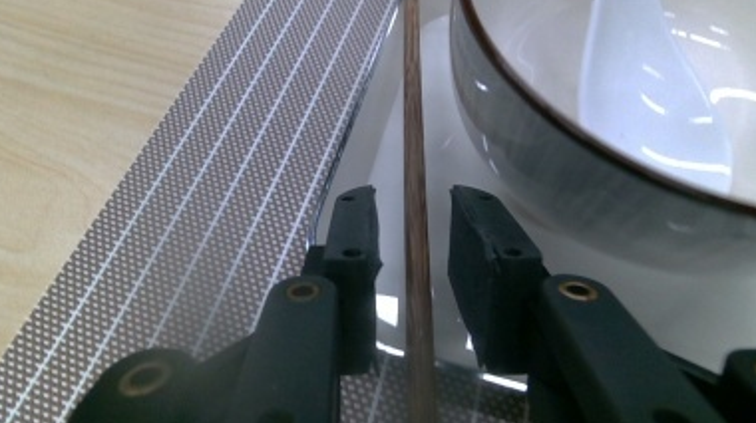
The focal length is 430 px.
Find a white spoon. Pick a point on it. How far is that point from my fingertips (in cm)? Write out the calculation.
Where the fingertips would meet: at (409, 229), depth ≈ 11.2 cm
White spoon: at (649, 68), depth ≈ 11.9 cm
Ahead = object depth − fingertip depth = 11.9 − 11.2 = 0.7 cm
Right of the fingertips ≈ 6.8 cm
Down from the fingertips ≈ -4.4 cm
Straight-line distance = √(ahead² + right² + down²) = √(0.7² + 6.8² + (-4.4)²) = 8.1 cm
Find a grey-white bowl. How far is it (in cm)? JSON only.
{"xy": [552, 145], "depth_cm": 7.5}
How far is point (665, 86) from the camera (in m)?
0.12
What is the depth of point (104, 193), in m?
0.14
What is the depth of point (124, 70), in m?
0.17
